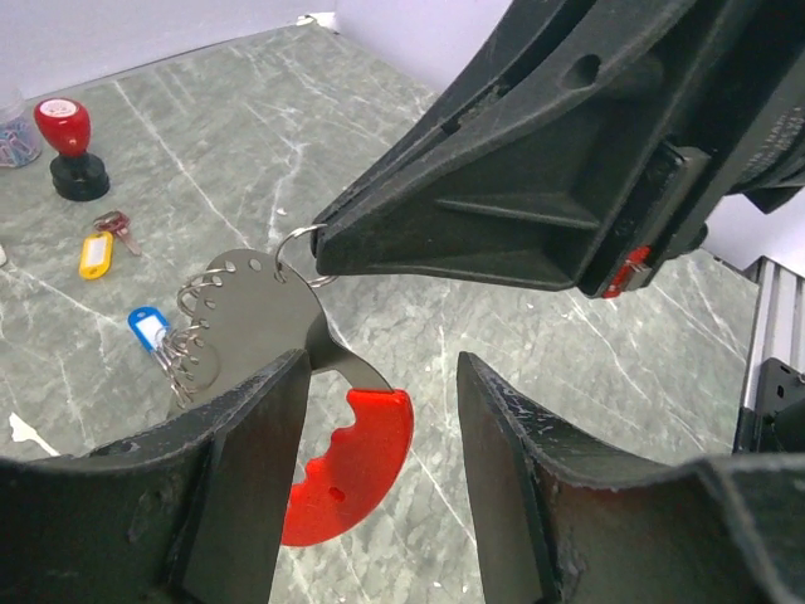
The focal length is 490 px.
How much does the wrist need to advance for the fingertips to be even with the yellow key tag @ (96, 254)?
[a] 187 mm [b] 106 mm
a
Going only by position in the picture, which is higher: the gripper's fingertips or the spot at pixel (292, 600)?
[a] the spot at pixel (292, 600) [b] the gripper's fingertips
b
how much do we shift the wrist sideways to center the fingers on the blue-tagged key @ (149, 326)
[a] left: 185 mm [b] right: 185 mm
a
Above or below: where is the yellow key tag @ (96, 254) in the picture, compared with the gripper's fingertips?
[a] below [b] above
b
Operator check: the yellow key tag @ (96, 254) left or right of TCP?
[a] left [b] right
a
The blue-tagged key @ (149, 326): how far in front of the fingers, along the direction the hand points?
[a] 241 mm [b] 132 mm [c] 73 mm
b
